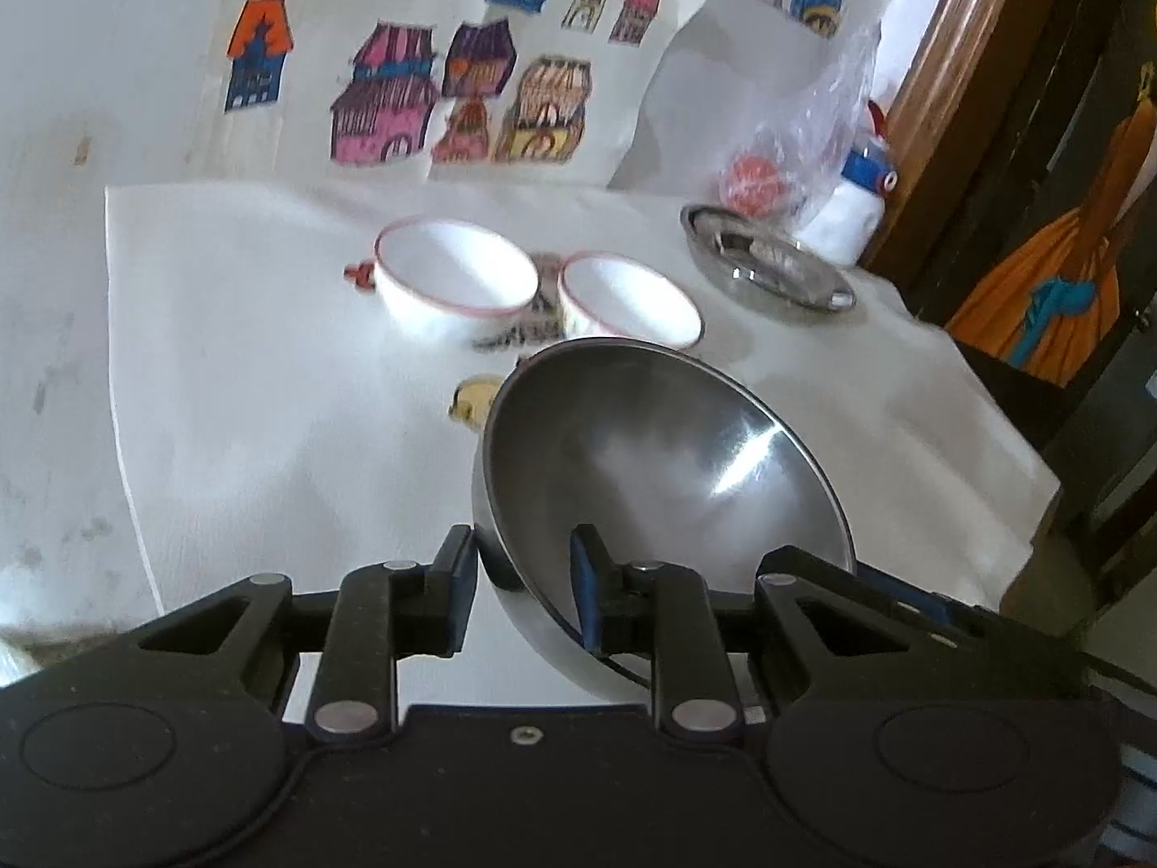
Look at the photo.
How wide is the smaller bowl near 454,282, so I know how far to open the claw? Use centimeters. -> It's about 8.8cm across.
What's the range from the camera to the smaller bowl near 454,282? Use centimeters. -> Looks like 33.8cm.
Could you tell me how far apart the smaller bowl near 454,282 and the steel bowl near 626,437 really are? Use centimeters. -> ~17.9cm
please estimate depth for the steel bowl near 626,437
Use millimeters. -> Roughly 194mm from the viewpoint.
